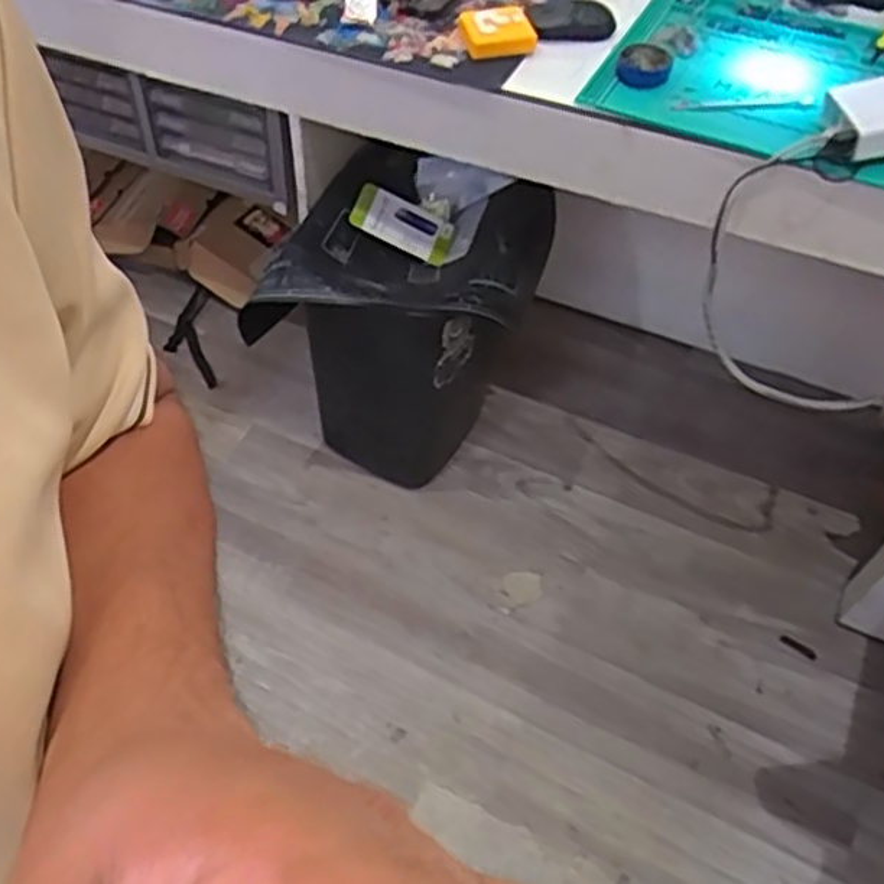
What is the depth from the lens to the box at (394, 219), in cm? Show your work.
Opposite edges: (355, 200), (449, 247)
True size across the view ≈ 16.3 cm
Size in the image = √((449 - 355)² + (247 - 200)²) = 105 px
Focal length ≈ 870 px
Distance from the camera = focal length · true size / size in the image = 870 · 16.3 / 105 = 135.1 cm
